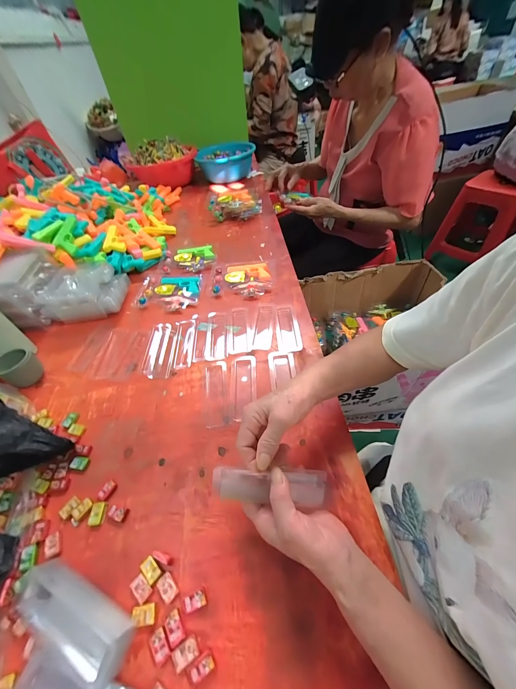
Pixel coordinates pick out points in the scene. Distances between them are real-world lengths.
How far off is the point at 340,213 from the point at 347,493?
81.9cm

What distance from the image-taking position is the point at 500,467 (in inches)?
7.51

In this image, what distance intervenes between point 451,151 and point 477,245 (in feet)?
2.011

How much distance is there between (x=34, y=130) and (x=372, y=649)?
1526 mm

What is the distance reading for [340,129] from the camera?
2.796 ft

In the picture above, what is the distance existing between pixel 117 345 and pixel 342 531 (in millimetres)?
549

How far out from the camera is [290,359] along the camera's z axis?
51.2cm

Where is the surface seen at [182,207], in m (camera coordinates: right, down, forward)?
(-0.313, -0.564, 1.079)

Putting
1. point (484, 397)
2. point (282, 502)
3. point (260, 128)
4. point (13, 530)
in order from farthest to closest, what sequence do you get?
1. point (260, 128)
2. point (13, 530)
3. point (282, 502)
4. point (484, 397)

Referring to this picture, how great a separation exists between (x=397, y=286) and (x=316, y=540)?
87.5 centimetres

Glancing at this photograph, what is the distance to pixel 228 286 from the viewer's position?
67.0 centimetres

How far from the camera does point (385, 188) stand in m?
0.757

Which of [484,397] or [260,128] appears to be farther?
[260,128]

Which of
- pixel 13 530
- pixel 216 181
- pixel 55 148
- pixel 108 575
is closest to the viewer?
pixel 108 575

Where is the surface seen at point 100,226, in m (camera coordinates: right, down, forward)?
(-0.493, -0.367, 0.817)

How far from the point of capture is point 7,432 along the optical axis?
1.236 feet

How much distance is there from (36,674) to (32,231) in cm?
83.2

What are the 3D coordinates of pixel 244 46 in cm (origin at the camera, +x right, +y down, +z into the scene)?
(-7.4, -157.9, 138.7)

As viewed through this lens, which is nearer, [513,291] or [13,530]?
[513,291]

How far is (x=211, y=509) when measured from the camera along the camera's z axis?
357mm

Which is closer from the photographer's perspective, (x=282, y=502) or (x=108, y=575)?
(x=282, y=502)

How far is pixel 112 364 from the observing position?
552 mm

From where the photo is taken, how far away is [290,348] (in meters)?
0.522
